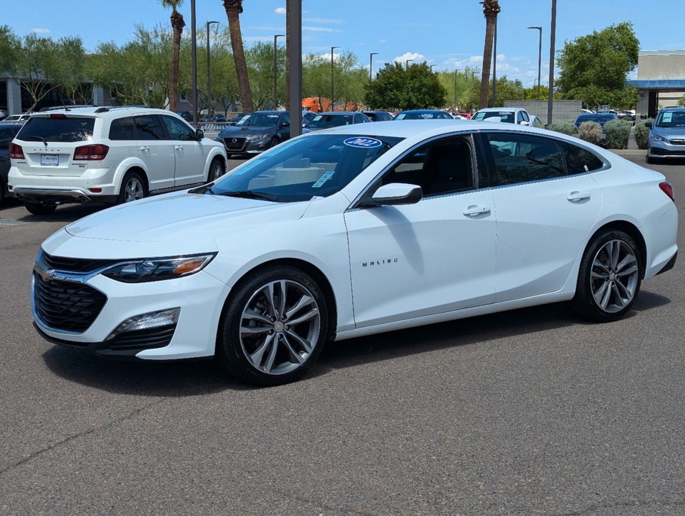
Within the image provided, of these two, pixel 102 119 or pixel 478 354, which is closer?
pixel 478 354

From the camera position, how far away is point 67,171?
13124 mm

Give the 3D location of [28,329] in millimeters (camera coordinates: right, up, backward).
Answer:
(-2432, -552, -6566)

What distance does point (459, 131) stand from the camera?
6.10 meters

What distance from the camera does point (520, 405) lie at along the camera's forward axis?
4852mm

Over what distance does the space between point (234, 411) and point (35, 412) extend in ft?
3.66

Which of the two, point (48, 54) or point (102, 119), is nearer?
point (102, 119)

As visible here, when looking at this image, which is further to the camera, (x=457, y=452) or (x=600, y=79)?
(x=600, y=79)

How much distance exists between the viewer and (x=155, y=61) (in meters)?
71.8

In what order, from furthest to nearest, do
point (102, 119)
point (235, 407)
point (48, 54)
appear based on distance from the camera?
point (48, 54), point (102, 119), point (235, 407)

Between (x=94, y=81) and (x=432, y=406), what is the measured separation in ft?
257

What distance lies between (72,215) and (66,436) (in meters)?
10.7

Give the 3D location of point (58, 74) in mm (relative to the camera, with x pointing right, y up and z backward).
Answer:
(-25113, 16235, -74967)

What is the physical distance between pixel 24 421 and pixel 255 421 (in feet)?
4.13

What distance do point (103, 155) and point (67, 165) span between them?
1.91 feet

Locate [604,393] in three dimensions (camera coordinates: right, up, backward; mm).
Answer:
(1572, -810, -5073)

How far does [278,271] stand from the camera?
506 cm

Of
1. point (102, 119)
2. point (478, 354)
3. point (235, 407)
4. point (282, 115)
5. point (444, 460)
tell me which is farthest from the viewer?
point (282, 115)

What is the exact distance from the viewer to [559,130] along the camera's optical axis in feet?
105

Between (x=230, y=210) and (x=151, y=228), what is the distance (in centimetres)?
53

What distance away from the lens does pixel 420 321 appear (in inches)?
225

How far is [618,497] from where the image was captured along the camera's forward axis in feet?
12.2

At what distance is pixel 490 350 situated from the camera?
19.6ft
